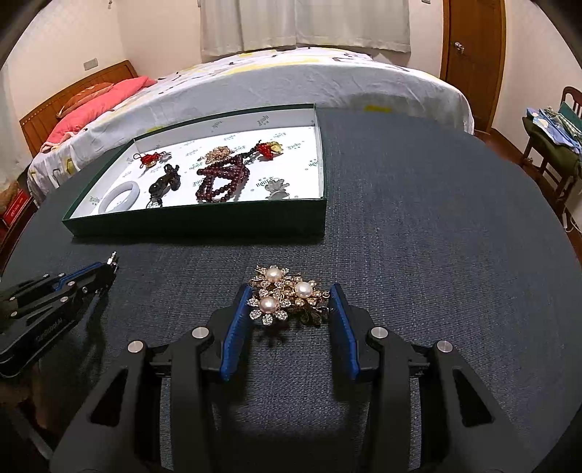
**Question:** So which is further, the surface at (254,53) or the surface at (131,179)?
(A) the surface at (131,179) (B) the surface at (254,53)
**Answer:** B

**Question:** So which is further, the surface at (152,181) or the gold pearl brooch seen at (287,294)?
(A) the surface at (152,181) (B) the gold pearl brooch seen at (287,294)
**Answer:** A

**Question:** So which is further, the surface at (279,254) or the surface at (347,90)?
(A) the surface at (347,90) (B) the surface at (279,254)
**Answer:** A

